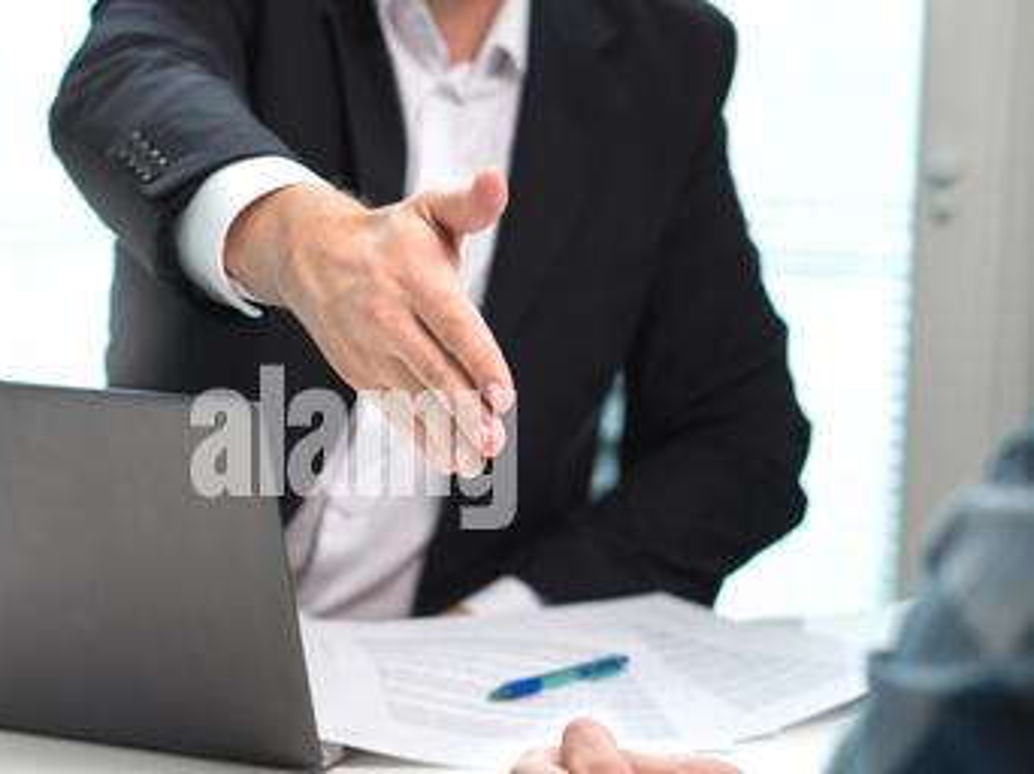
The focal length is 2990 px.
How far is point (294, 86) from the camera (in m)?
2.154
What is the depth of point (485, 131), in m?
2.198
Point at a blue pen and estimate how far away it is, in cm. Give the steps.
Pixel: (560, 678)
Opposite edges: (491, 696), (627, 660)
Size in the image = √((627 - 491)² + (696 - 660)²) = 141 px
True size ≈ 8.5 cm
Distance from the camera = focal length · true size / size in the image = 2990 · 8.5 / 141 = 180.2 cm
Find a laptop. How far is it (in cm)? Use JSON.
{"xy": [19, 563], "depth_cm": 168.5}
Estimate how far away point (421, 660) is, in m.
1.828
